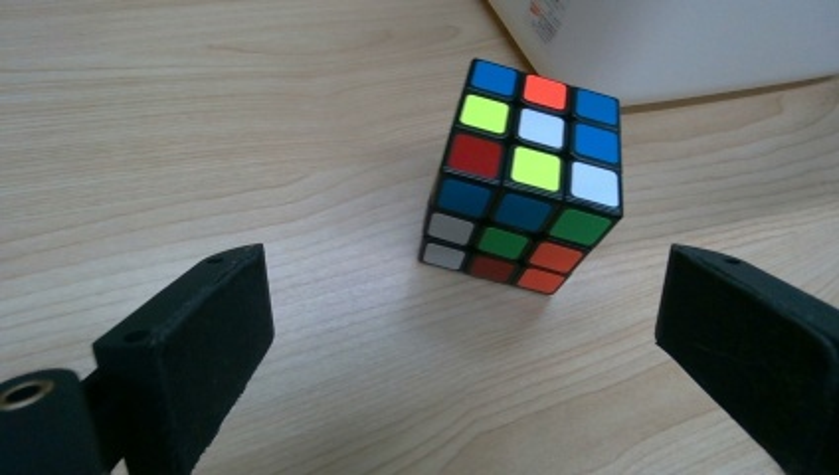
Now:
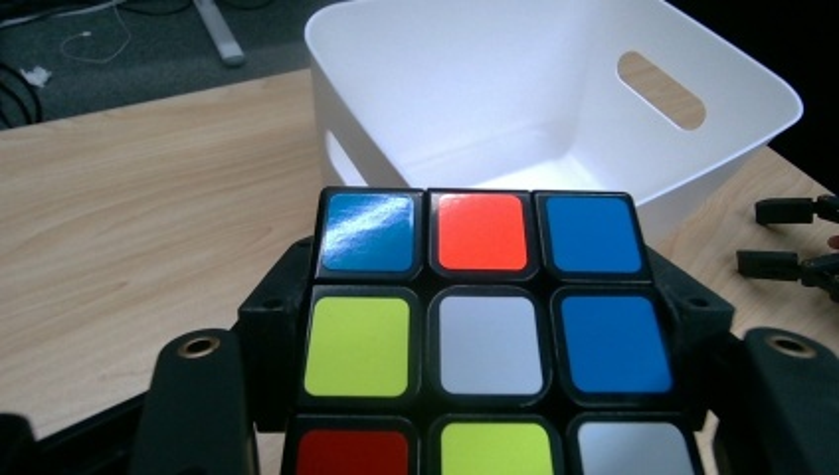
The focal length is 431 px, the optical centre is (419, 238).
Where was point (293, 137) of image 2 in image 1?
out of view
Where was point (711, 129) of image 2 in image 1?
out of view
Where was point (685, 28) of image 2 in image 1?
out of view
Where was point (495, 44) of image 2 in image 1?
out of view
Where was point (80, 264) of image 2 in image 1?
out of view
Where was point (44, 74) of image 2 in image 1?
out of view
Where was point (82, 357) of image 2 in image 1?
[192, 27]
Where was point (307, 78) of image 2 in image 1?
out of view
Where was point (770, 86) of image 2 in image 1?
out of view
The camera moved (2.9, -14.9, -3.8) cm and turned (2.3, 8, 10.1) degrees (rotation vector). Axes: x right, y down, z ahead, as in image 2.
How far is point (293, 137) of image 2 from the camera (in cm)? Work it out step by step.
Match in image 1: out of view, so can't triangulate
Depth by eye ≈ 37.9 cm
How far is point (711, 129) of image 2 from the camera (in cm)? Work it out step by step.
Match in image 1: out of view, so can't triangulate
Depth by eye ≈ 30.2 cm
